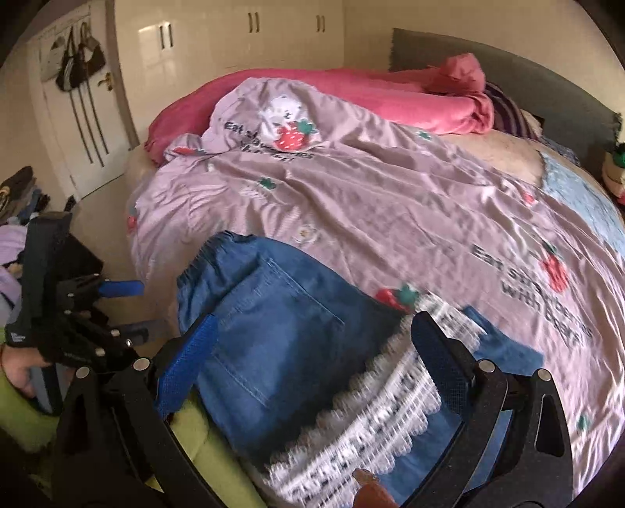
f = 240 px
Seen from the camera, of the point at column 277, row 389 and the back pocket at column 272, row 325 the further one is the back pocket at column 272, row 325.
Of the point at column 335, row 170 and the point at column 471, row 75, the camera is closer to the point at column 335, row 170.
From where the picture was taken, the point at column 337, row 336 is about 19.2 cm away.
The point at column 287, row 389 lies at roughly 16.8 cm from the camera.
The range from the camera to the point at column 151, row 231 is 32.4 cm.
The depth of the point at column 254, row 251 is 22.3 cm.
Straight-line distance, the point at column 337, row 336 to the back pocket at column 272, row 325: 5.5 cm.
